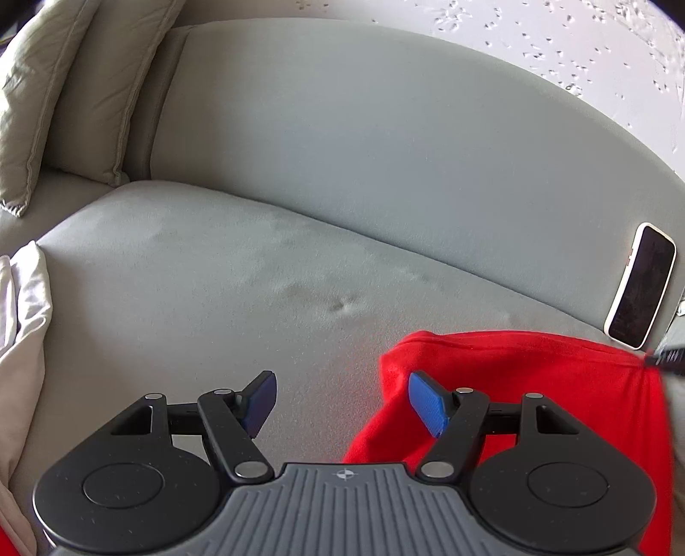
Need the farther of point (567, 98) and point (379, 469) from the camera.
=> Point (567, 98).
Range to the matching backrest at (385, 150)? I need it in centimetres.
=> 33.7 cm.
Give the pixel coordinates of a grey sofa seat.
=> (214, 300)
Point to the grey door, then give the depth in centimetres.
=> Not in this picture.
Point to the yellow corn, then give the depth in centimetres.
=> Not in view.
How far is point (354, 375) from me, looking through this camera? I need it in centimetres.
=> 21.5 cm.
